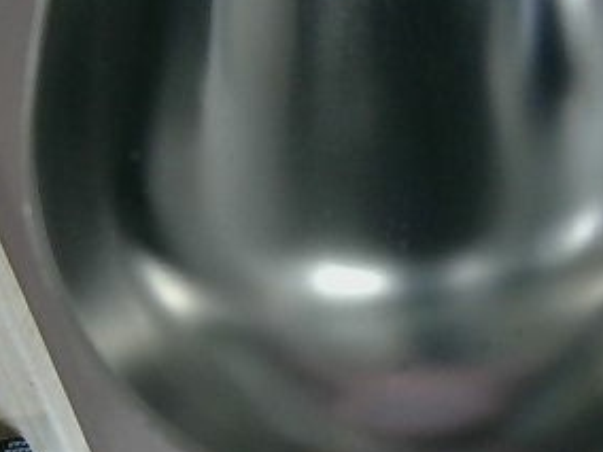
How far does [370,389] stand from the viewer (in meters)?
0.108

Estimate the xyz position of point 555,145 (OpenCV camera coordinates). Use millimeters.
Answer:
(31, -10, 121)

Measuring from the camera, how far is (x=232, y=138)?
12.0 centimetres

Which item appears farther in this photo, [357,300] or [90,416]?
[90,416]

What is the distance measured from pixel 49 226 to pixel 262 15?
38 mm

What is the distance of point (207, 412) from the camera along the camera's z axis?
11.1 cm

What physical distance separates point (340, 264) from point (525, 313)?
23mm

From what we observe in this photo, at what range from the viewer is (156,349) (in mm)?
114

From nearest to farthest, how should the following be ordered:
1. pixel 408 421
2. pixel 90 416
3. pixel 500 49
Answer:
pixel 408 421 → pixel 500 49 → pixel 90 416

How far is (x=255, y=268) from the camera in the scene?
11.4 centimetres

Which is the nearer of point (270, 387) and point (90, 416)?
point (270, 387)

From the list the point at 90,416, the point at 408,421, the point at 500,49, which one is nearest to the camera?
the point at 408,421

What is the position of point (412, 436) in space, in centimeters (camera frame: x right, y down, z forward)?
(1.2, 2.3, 10.6)

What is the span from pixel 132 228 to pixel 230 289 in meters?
0.015

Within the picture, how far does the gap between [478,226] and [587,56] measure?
30 millimetres

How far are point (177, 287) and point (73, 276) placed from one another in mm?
16

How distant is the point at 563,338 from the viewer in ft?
0.376

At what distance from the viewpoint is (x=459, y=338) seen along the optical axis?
111mm

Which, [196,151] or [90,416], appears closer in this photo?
[196,151]

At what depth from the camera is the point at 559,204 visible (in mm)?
119

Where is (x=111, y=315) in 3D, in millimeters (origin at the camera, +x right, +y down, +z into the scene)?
(-23, 11, 119)

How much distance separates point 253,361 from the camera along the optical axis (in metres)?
0.111
